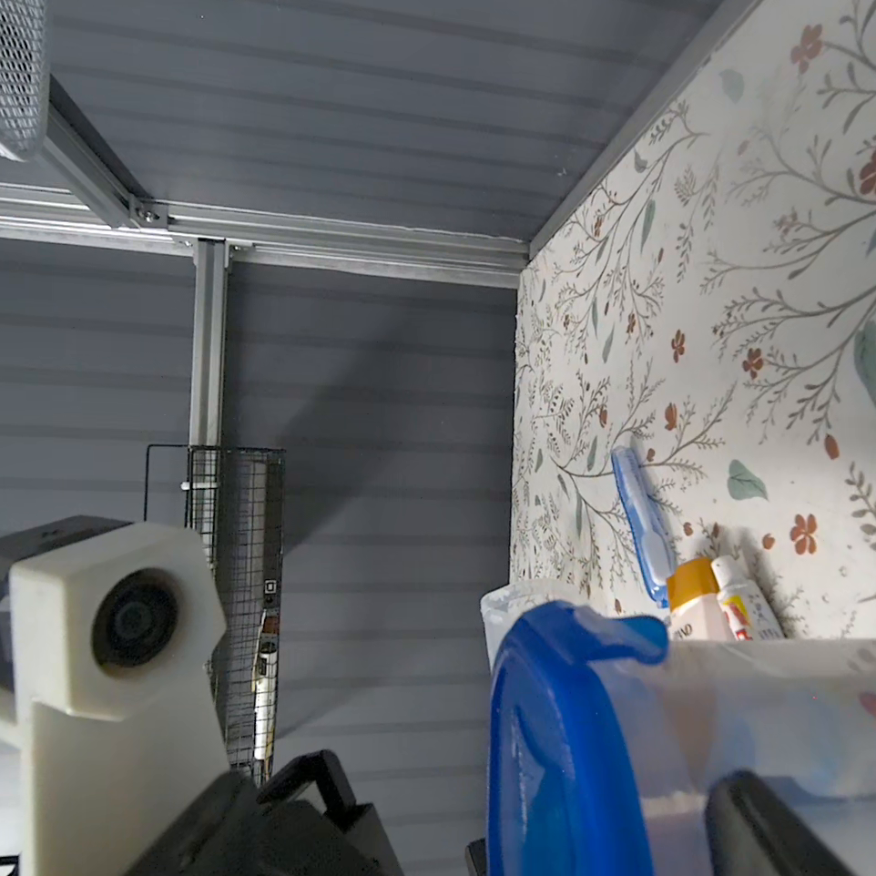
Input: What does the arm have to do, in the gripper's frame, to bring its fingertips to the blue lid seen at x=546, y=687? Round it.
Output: 1 centimeter to the right, 0 centimeters up and 2 centimeters forward.
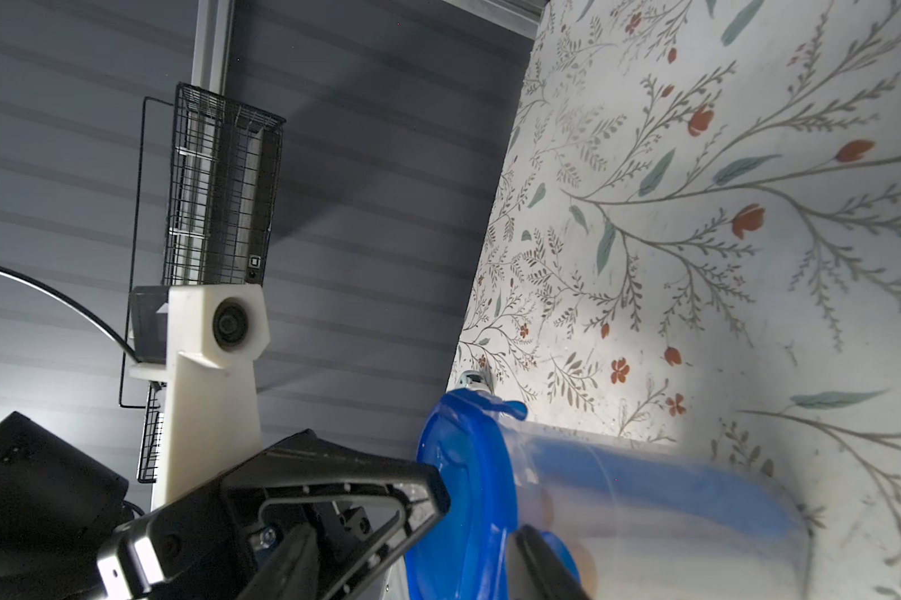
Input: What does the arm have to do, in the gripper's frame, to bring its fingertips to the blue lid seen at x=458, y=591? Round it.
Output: 1 centimeter to the right, 4 centimeters down and 1 centimeter forward.
